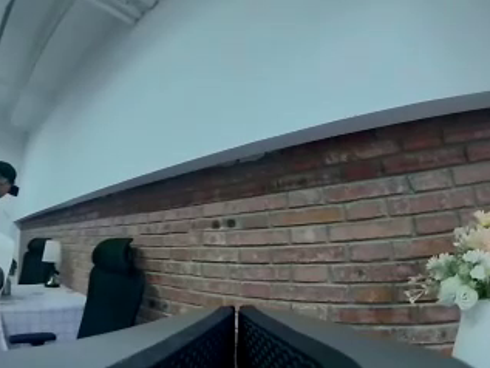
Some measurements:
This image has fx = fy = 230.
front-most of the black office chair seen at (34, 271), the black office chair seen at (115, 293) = black office chair seen at (115, 293)
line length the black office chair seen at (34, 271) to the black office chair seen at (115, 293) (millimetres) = 1494
